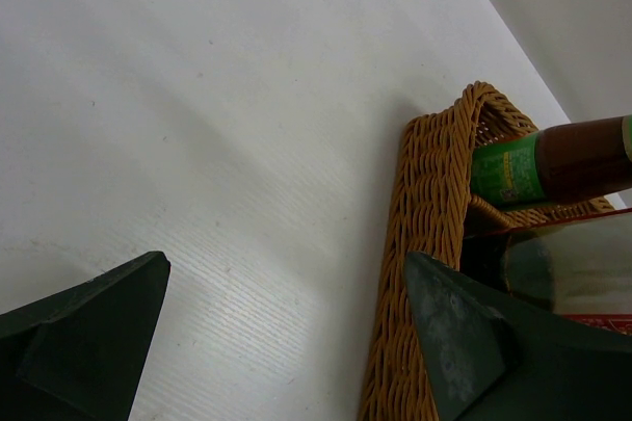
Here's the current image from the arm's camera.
The yellow-capped red-green bottle at (554, 165) lies roughly 200 mm from the fingertips.
